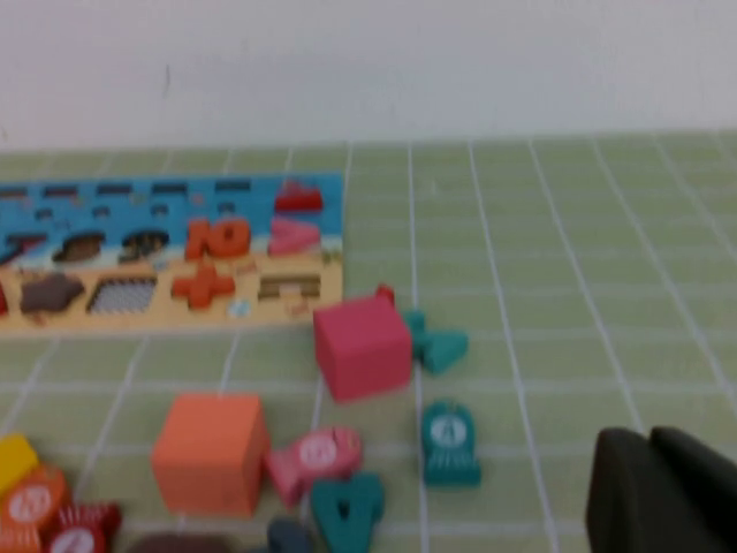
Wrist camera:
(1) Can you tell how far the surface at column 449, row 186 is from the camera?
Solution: Approx. 49.9 centimeters.
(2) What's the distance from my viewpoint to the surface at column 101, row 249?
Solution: Approx. 45.5 centimeters.
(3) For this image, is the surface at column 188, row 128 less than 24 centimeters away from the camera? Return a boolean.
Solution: False
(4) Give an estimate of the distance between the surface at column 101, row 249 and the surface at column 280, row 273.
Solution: Approx. 12.3 centimeters.
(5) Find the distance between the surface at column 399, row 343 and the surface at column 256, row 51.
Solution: Approx. 31.2 centimeters.
